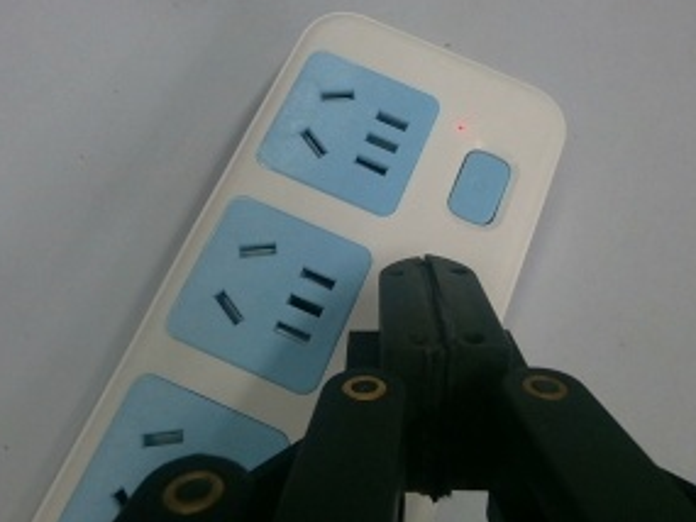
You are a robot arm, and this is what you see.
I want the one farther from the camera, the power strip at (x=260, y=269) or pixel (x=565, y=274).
Pixel (x=565, y=274) lies farther out.
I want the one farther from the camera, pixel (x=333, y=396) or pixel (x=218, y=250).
Pixel (x=218, y=250) lies farther out.
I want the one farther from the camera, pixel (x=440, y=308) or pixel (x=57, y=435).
Pixel (x=57, y=435) lies farther out.
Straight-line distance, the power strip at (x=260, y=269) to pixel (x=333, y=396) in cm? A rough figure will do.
~5 cm
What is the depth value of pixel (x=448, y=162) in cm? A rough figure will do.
It's roughly 12 cm from the lens.
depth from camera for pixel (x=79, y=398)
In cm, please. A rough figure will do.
Maybe 13 cm.
